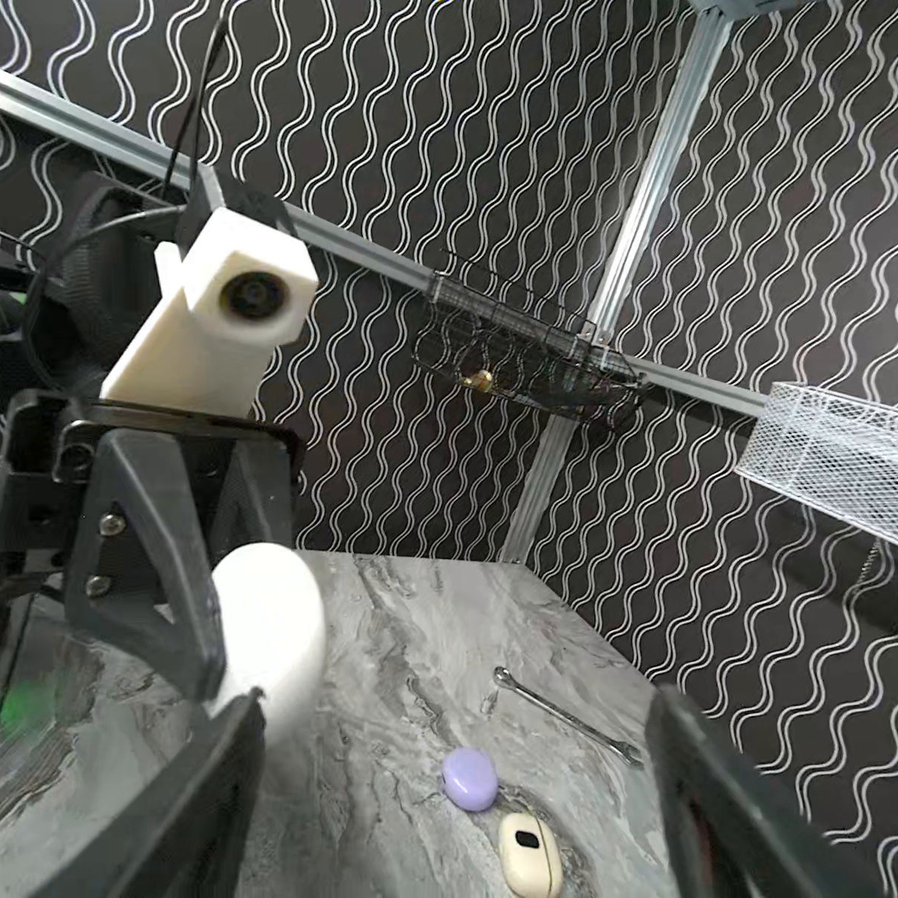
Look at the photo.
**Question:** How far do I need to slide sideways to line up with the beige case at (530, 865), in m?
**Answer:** 0.055 m right

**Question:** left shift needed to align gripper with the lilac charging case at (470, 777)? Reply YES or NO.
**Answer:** NO

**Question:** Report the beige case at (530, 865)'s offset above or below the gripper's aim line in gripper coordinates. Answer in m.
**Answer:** 0.332 m down

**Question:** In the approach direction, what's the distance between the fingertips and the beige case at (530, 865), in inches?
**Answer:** Around 5.1 in

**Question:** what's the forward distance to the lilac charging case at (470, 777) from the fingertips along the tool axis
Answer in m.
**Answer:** Around 0.191 m

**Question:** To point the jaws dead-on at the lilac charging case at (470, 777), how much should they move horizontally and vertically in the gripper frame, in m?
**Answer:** 0.014 m right, 0.337 m down

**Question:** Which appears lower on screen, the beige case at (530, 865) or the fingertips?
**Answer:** The beige case at (530, 865)

